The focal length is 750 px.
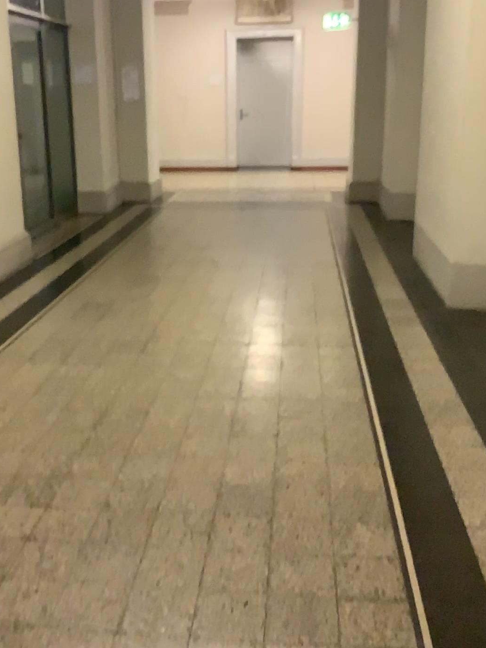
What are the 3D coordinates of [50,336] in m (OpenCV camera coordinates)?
(-1.16, 0.07, 4.49)

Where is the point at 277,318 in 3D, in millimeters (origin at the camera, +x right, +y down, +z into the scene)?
(220, -36, 4775)

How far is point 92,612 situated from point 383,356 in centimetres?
239

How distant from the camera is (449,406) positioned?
352 cm

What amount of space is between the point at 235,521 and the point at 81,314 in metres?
2.57

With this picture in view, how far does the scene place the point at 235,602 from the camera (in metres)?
2.22

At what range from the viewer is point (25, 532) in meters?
2.55

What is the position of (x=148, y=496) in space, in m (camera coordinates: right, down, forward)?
(-0.35, 0.63, 2.78)

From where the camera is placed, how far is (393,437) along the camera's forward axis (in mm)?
3247

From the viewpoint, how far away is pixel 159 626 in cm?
212

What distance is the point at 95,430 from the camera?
10.8ft

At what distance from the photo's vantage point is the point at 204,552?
2.45m

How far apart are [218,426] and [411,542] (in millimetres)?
1084

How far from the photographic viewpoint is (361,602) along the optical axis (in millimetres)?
2229

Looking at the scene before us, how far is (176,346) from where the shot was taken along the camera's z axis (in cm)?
431
